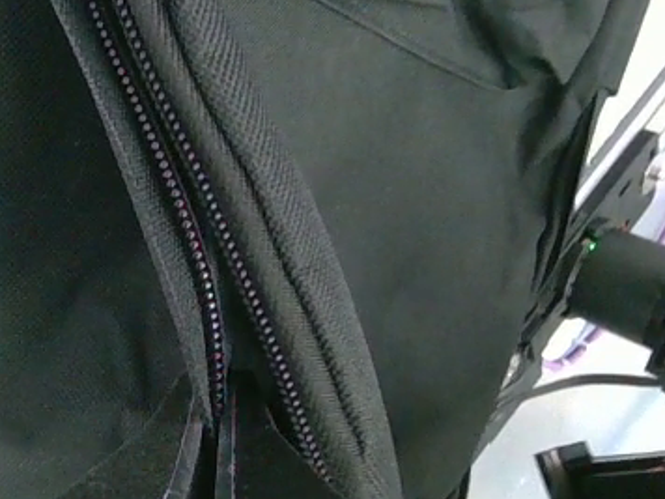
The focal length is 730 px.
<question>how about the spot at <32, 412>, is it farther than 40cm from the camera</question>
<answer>No</answer>
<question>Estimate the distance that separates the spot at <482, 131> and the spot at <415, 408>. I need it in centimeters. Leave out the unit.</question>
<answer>13.3</answer>
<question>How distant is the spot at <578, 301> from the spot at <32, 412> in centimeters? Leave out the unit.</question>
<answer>37.3</answer>
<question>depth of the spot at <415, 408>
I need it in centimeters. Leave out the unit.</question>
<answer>35.7</answer>
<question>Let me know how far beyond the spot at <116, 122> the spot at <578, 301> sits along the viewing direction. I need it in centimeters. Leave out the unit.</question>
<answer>35.4</answer>
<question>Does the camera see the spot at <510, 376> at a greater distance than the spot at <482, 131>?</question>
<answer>Yes</answer>
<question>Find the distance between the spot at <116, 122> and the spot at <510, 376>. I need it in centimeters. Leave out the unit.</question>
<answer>40.5</answer>
